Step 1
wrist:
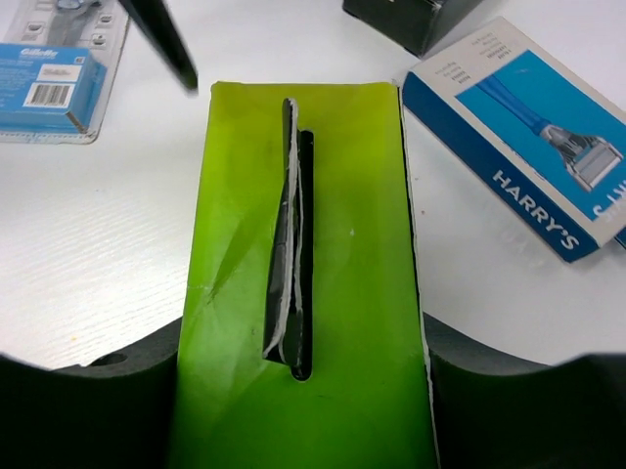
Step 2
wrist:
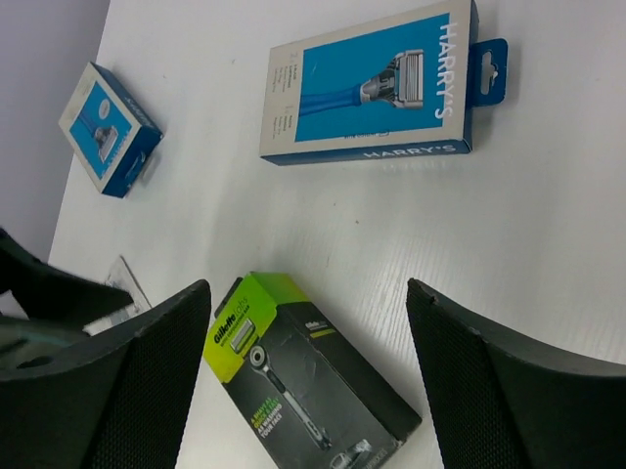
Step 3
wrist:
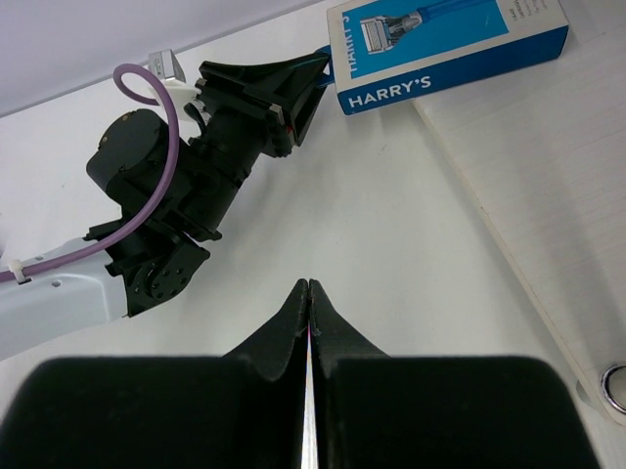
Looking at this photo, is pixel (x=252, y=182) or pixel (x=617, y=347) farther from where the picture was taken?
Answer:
pixel (x=252, y=182)
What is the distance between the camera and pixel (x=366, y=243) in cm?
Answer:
38.6
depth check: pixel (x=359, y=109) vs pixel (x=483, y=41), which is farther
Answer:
pixel (x=359, y=109)
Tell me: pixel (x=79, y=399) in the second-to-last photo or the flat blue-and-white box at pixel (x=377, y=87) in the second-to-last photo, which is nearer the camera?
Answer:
pixel (x=79, y=399) in the second-to-last photo
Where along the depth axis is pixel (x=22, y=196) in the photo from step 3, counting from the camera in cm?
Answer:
60.8
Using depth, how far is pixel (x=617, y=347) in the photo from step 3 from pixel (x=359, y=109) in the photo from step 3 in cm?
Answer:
27.0
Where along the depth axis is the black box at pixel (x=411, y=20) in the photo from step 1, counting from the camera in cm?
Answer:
33.1
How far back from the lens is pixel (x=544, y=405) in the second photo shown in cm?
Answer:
6.3
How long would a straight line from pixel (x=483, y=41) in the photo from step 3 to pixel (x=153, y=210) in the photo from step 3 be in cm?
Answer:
30.0
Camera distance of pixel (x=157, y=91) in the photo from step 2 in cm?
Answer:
52.8
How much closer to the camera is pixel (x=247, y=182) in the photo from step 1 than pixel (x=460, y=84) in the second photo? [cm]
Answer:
18.7
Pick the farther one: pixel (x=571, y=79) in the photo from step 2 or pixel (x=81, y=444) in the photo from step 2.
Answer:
pixel (x=571, y=79) in the photo from step 2
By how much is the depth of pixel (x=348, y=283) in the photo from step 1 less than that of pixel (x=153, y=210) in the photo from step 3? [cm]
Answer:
21.3
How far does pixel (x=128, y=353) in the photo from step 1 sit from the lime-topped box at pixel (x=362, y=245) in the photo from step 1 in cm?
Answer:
6.0
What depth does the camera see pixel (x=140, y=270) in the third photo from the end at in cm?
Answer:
26.9
